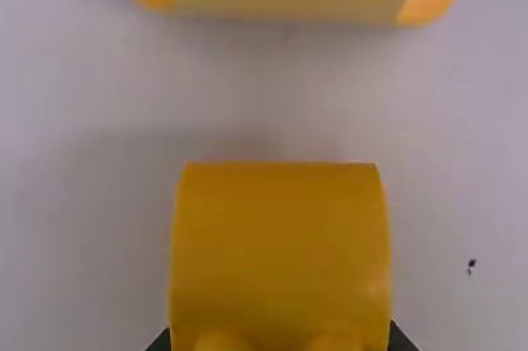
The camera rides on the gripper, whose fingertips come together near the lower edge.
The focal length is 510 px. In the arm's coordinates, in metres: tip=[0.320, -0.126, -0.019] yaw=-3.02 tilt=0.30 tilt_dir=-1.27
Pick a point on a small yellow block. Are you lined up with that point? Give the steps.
Small yellow block: pixel (279, 252)
Spot straight below the gripper: (279, 350)
Offset right in the picture ≈ 0.001 m
Offset up in the picture ≈ 0.025 m
Picture right, in the arm's axes = (cos(yaw), sin(yaw)) = (cos(-3.02), sin(-3.02)) = (-0.993, -0.121)
Picture up, in the arm's axes = (-sin(yaw), cos(yaw)) = (0.121, -0.993)
Move = offset right × picture right + offset up × picture up = 0.001 × (-0.993, -0.121) + 0.025 × (0.121, -0.993) = (0.002, -0.025) m
Goal = tip + move = (0.320, -0.126) + (0.002, -0.025) = (0.322, -0.151) m
Distance to move = √(0.002² + (-0.025)²) = 0.025 m
Lined up (within 0.02 m)? 0.025 ≥ 0.02, so no
